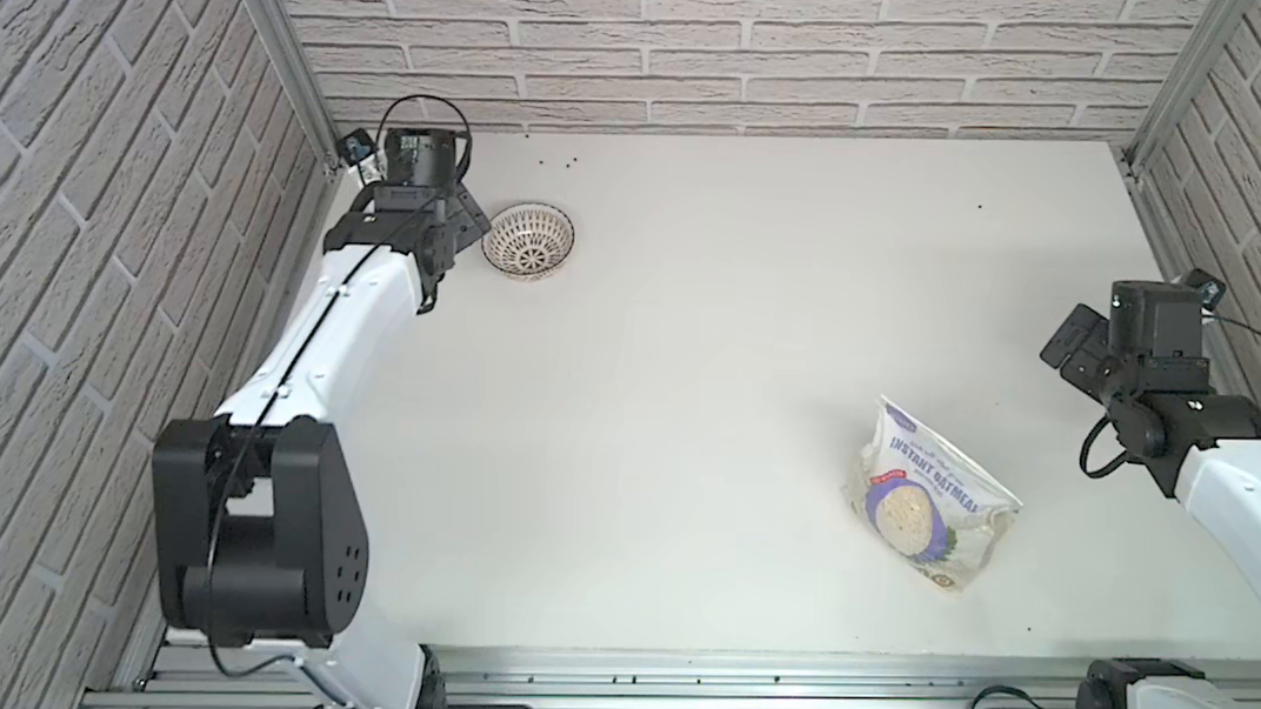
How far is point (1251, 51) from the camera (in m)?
1.036
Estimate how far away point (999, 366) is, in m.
1.060
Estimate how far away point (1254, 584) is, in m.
0.519
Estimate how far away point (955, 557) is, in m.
0.776
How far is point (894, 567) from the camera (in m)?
0.851
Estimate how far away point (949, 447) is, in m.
0.724
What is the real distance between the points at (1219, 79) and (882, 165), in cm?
43.9
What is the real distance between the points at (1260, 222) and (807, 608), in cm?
69.8
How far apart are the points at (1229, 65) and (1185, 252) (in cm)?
25.7
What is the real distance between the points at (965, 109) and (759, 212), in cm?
33.3
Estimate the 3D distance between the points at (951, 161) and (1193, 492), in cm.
72.5
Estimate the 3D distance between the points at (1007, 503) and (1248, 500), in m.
0.207
